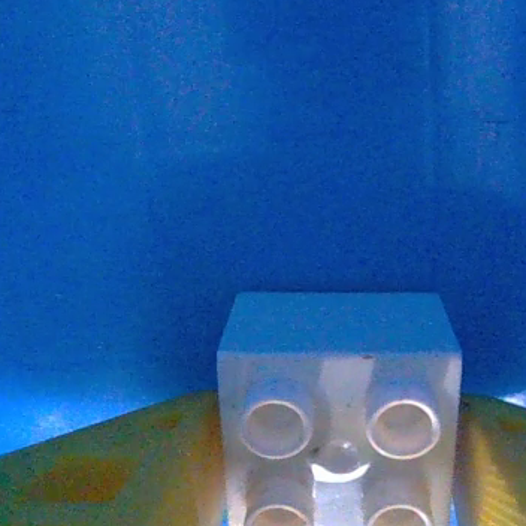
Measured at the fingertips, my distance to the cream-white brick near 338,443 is 0.012 m.
